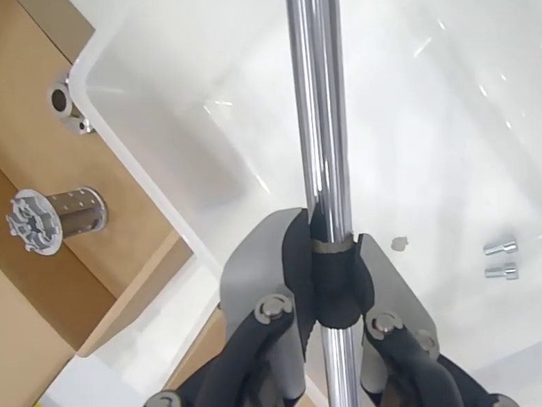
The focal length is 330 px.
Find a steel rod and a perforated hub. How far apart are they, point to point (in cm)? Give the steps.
Steel rod: at (318, 82), depth ≈ 11.0 cm
Perforated hub: at (51, 218), depth ≈ 27.7 cm
Difference across the image ≈ 23.3 cm
Depth difference = 27.7 − 11.0 = 16.7 cm
Distance = √(difference across the image² + depth difference²) = √(23.3² + 16.7²) = 28.7 cm
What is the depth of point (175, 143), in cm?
22.7
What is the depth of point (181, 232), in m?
0.20
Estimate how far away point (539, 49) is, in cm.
19.5
